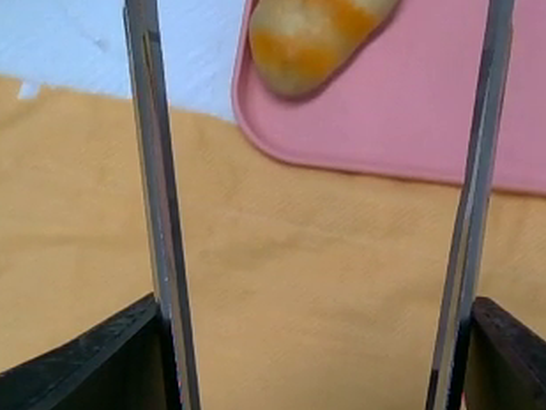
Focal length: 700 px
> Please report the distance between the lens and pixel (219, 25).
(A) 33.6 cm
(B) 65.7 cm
A
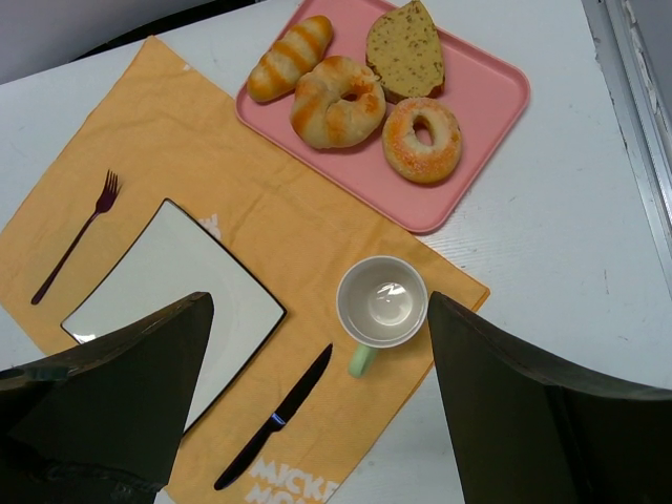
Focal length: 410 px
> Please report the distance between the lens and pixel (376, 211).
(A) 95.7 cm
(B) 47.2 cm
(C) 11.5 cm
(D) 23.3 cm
B
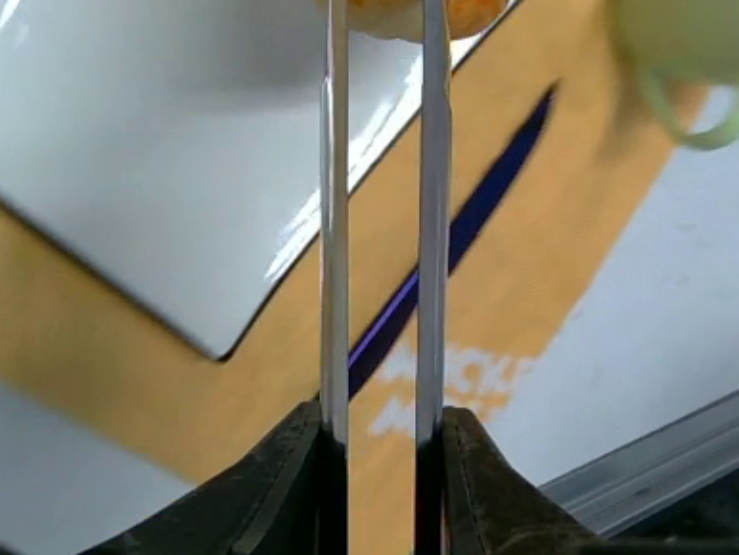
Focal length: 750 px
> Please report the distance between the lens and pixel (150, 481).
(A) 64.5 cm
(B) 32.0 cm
B
